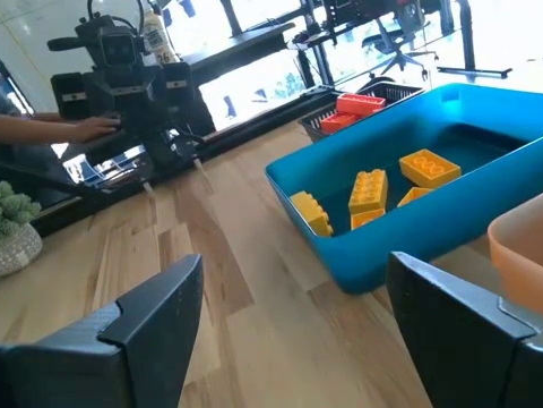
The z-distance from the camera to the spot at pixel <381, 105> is 50.4 cm.
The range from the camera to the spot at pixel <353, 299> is 30.0 cm.
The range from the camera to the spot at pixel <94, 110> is 51.4 cm.
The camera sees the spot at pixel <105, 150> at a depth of 67.6 cm.
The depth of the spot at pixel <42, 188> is 69.2 cm.
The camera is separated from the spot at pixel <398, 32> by 249.6 cm.
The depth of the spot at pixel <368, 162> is 45.3 cm.
